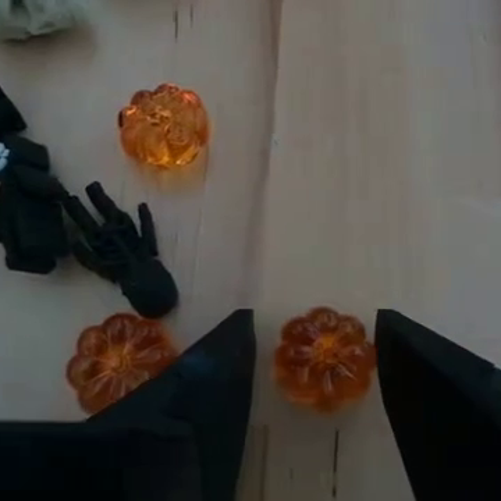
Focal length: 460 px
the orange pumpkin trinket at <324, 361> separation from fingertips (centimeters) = 0.9
